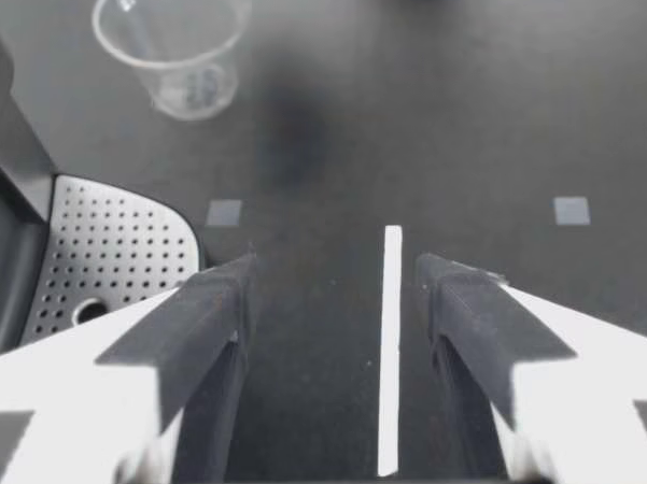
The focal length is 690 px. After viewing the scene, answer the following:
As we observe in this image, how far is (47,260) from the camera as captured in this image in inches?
15.39

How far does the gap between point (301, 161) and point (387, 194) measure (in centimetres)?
6.1

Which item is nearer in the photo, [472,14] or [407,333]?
[407,333]

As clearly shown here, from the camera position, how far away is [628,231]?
15.49 inches

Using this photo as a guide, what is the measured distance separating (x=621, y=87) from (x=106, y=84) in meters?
0.356

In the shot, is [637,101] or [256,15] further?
[256,15]

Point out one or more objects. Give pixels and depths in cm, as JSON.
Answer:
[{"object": "white strip", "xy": [390, 340], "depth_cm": 38.0}]

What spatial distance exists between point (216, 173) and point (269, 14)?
5.64 inches

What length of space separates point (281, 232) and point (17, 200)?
148mm

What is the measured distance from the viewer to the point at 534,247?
39.6 cm

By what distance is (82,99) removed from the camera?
494 millimetres

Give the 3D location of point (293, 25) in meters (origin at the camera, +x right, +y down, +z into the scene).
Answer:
(-0.022, -0.159, 0.504)

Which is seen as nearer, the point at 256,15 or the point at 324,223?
the point at 324,223

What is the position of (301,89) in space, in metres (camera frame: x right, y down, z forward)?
(-0.015, -0.105, 0.474)

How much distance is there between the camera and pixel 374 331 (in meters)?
0.384

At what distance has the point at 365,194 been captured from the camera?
42.8 cm

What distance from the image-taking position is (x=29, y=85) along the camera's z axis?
50.6cm

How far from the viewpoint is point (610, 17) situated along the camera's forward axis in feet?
1.543
